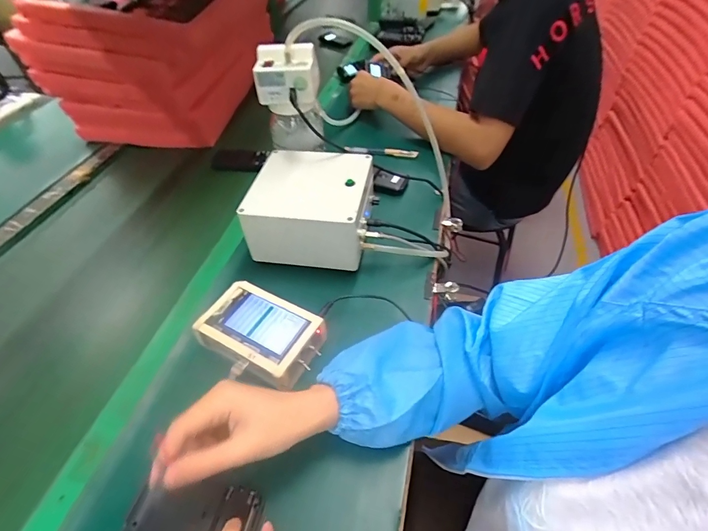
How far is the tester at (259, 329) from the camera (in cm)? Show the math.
Opposite edges: (200, 316), (309, 368)
Actual span ≈ 14.9 cm
Span in the image = √((309 − 200)² + (368 − 316)²) = 121 px
Focal length ≈ 390 px
Distance = focal length × actual span ÷ span in the image = 390 × 14.9 ÷ 121 = 48.0 cm
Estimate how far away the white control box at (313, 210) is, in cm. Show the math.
Opposite edges: (236, 209), (366, 208)
Actual span ≈ 19.4 cm
Span in the image = √((366 − 236)² + (209 − 208)²) = 130 px
Distance = focal length × actual span ÷ span in the image = 390 × 19.4 ÷ 130 = 58.2 cm
